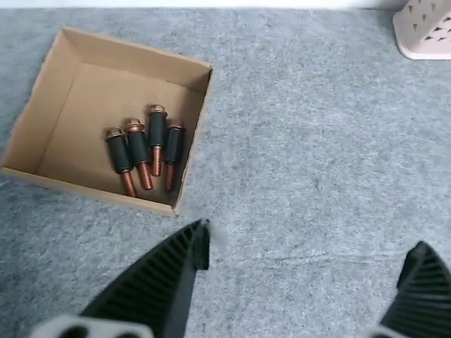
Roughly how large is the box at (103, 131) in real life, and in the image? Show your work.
Real size ≈ 15.3 cm
Opposite edges: (88, 194), (126, 42)
Size in the image = sqrt((126 - 88)^2 + (194 - 42)^2) = 157 px
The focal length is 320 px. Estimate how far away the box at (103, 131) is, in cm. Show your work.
Depth = focal length * real size / size in the image = 320 * 15.3 / 157 = 31.2 cm
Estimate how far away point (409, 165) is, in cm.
35.6
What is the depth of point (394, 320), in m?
0.081
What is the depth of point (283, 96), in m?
0.368
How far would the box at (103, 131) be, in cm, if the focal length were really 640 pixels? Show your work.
Depth = focal length * real size / size in the image = 640 * 15.3 / 157 = 62.4 cm
